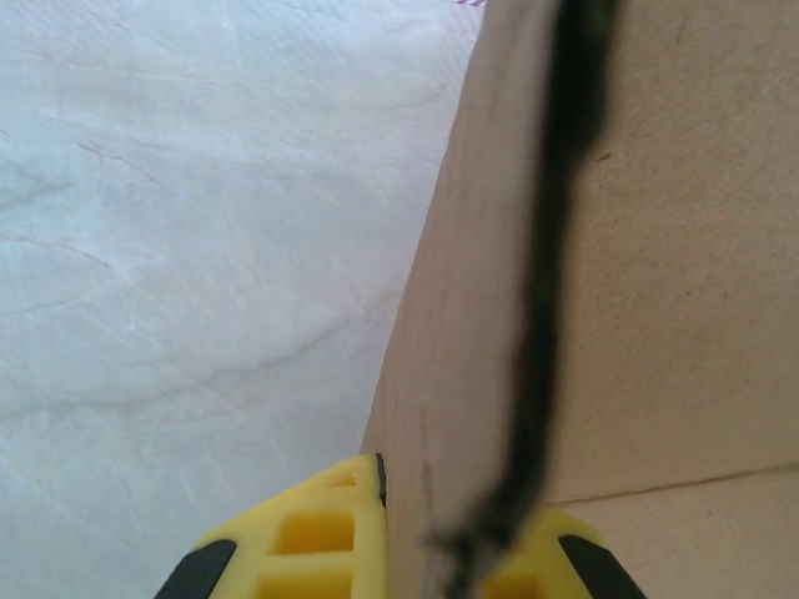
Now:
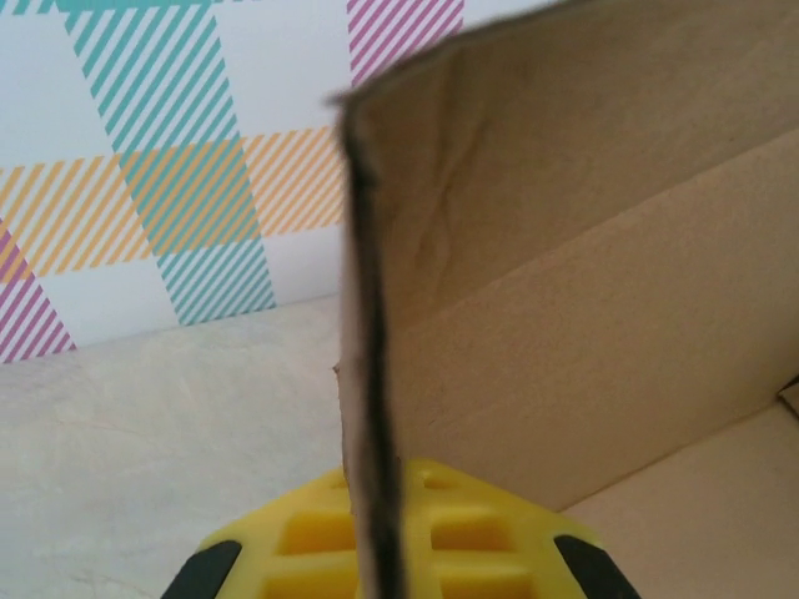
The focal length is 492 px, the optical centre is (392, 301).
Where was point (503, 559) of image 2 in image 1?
on the gripper
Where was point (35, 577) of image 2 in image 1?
[40, 130]
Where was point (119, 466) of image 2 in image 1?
[143, 68]
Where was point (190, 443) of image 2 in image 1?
[226, 73]
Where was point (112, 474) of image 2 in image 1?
[135, 73]
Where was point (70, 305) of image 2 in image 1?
out of view
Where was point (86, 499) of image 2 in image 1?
[103, 84]
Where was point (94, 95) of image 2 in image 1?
out of view
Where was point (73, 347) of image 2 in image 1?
out of view
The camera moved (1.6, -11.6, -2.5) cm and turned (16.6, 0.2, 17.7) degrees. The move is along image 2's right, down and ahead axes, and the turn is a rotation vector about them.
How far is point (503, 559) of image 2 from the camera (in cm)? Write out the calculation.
In image 1: it moves with the camera, so can't triangulate
Depth by eye ≈ 5.8 cm
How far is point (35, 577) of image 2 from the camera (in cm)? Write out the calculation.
In image 1: (40, 130)
Lens distortion: small
Corrected for the turn = (40, 130) rotated by (-16.6, -0.2, -17.7) degrees = (33, 387)
Parallax in y = 387 − 577 = -190 px
Pixels from centre = 387 − 301 = 86 px
Depth = (focal length × move down − pixels from centre × move ahead) ÷ parallax = (492 × (-11.6) − 86 × (-2.5)) ÷ (-190) = (-5707.2 − (-215)) ÷ (-190) = -5492.2 ÷ (-190) = 28.9 cm
